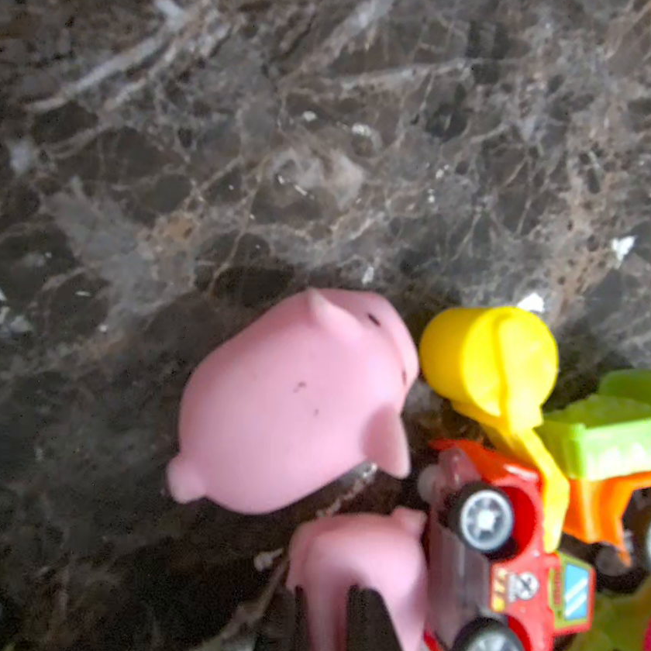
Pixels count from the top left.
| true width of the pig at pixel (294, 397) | 3.7 cm |
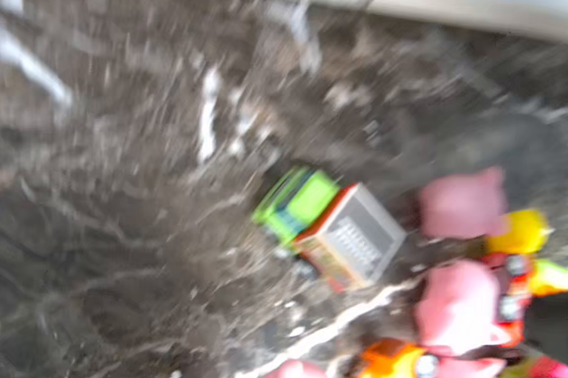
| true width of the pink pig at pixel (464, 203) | 3.1 cm |
